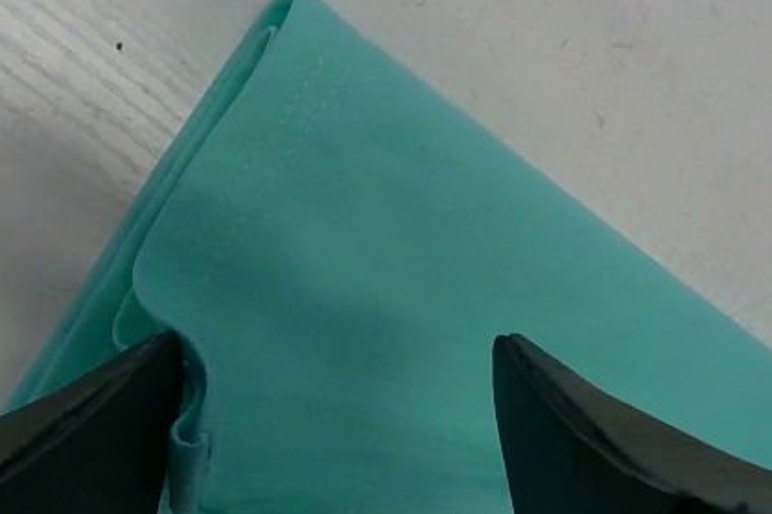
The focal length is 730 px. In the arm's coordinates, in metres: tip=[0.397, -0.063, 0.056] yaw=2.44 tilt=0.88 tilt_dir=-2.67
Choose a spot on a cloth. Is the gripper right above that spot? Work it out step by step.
Cloth: pixel (339, 242)
Spot straight below the gripper: (283, 319)
Error right in the image ≈ 0.014 m
Error up in the image ≈ 0.019 m
Image right, in the arm's axes = (cos(yaw), sin(yaw)) = (cos(2.44), sin(2.44)) = (-0.764, 0.645)
Image up, in the arm's axes = (-sin(yaw), cos(yaw)) = (-0.645, -0.764)
Move = error right * image right + error up * image up = 0.014 * (-0.764, 0.645) + 0.019 * (-0.645, -0.764) = (-0.023, -0.005) m
Goal = tip + move = (0.397, -0.063) + (-0.023, -0.005) = (0.374, -0.068) m
Length of the move = sqrt((-0.023)^2 + (-0.005)^2) = 0.024 m
Lined up (within 0.02 m)? 0.024 >= 0.02, so no
